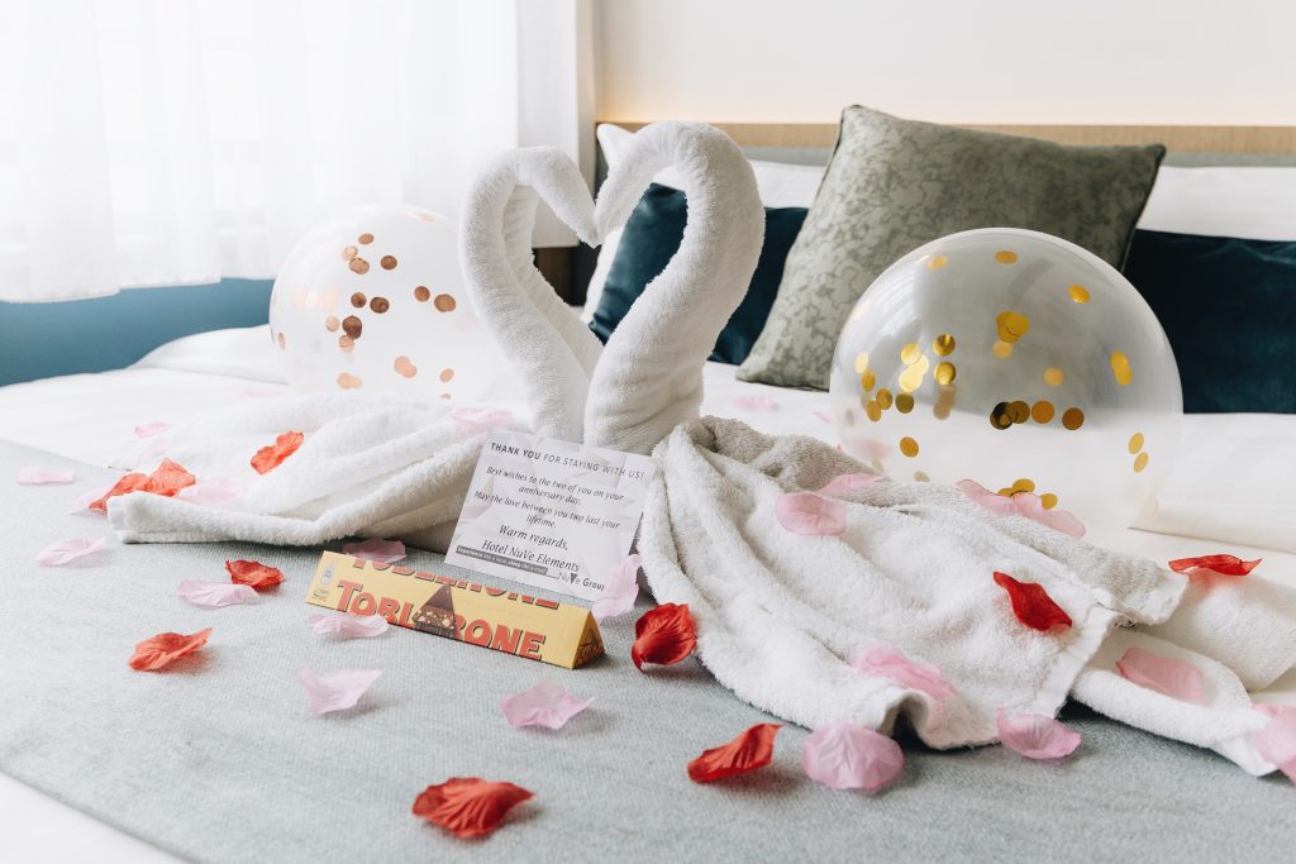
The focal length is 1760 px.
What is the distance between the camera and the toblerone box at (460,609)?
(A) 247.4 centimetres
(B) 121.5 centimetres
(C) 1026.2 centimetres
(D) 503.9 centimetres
(B) 121.5 centimetres

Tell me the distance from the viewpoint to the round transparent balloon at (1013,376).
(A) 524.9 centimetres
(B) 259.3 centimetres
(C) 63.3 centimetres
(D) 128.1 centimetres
(D) 128.1 centimetres

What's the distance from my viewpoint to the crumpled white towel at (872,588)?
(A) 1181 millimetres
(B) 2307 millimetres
(A) 1181 millimetres

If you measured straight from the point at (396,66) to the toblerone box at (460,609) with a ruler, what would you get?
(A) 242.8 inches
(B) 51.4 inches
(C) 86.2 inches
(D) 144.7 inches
(B) 51.4 inches

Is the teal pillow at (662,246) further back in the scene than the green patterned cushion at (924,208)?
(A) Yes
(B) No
(A) Yes

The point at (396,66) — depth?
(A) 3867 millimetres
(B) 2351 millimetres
(B) 2351 millimetres

